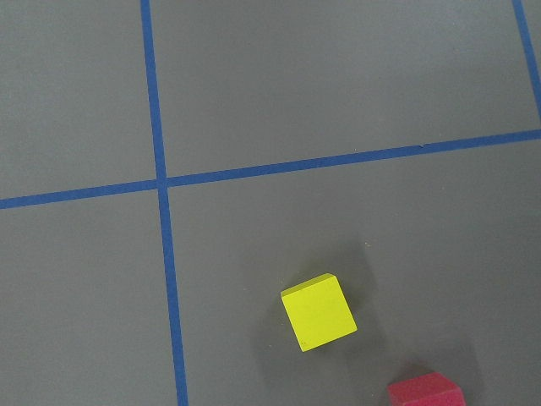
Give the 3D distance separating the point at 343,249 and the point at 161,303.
Looks like 187 millimetres.
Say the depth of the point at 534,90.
406 millimetres.
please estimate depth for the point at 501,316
Maybe 379 millimetres.
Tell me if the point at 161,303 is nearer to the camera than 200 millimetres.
No
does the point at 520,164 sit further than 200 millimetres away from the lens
Yes
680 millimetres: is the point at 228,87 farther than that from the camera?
No
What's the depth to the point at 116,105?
The point at 116,105 sits about 407 millimetres away.
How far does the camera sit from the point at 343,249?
Its depth is about 388 millimetres.
